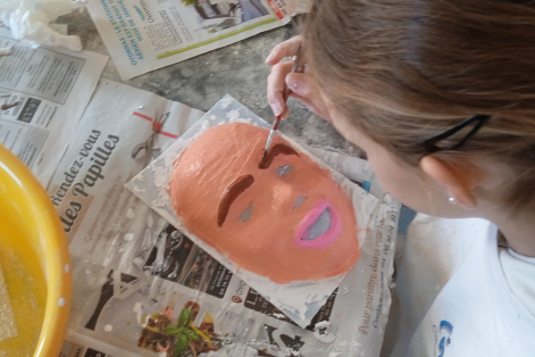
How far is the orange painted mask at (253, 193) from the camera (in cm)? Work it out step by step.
Edge pixels: (184, 149), (353, 265)
Actual size ≈ 32.0 cm
Size in the image = √((353 - 184)² + (265 - 149)²) = 205 px
Focal length ≈ 460 px
Depth = focal length × actual size / size in the image = 460 × 32.0 / 205 = 71.8 cm
